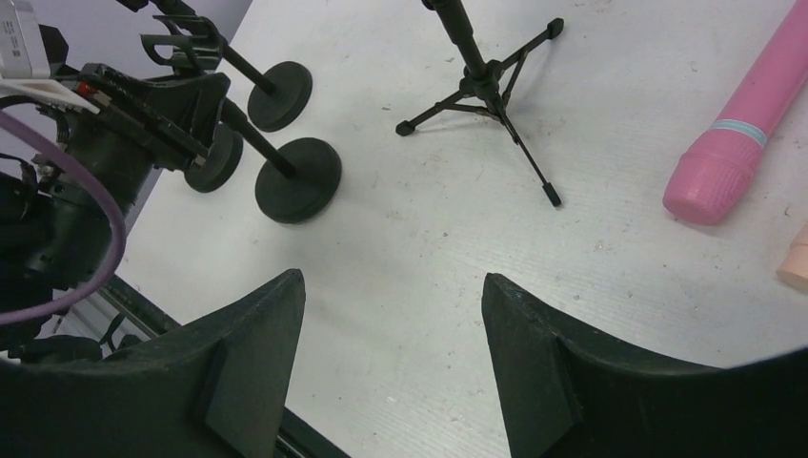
Prompt: fingers to the stand at pixel [483, 73] how far
Measure in metres. Digits only.
Response: 0.266

Prompt: How far back from the lens is the glossy pink plastic microphone at pixel [717, 167], in metres? Digits only.
Response: 0.279

